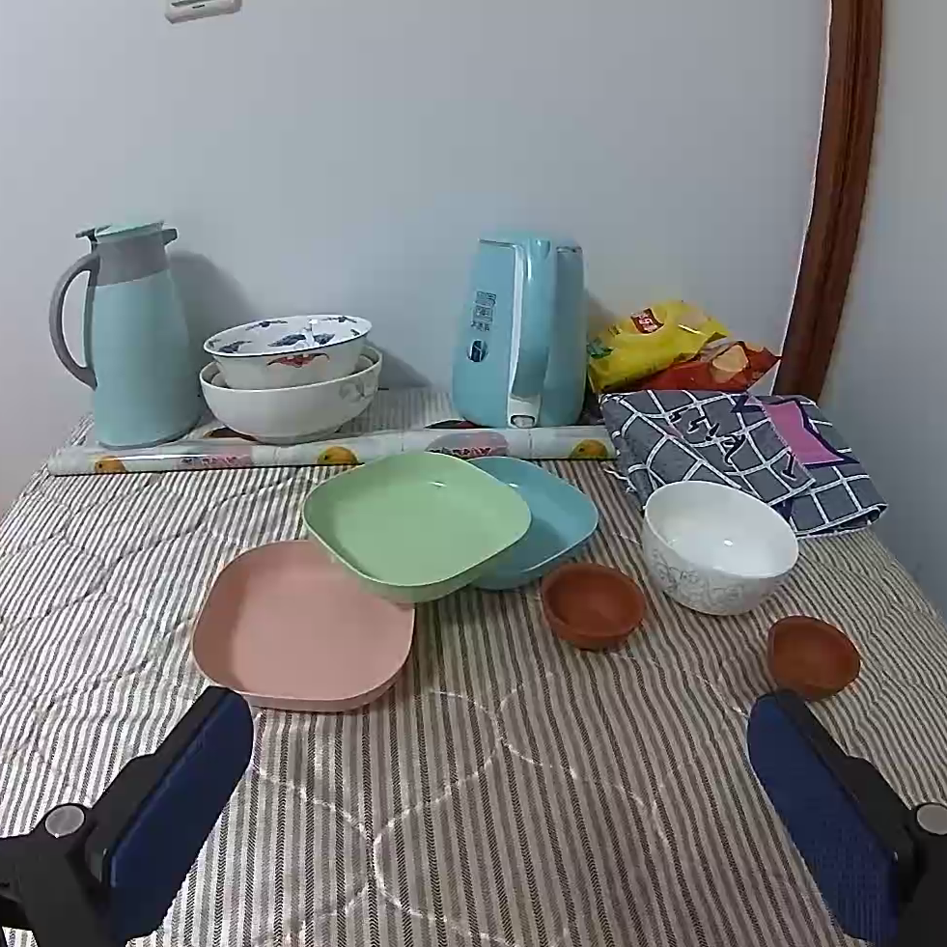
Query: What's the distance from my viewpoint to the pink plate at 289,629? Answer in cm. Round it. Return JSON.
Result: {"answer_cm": 38}
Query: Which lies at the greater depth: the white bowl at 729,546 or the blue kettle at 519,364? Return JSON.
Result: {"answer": "blue kettle"}
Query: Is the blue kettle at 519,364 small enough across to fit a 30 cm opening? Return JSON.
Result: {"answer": true}
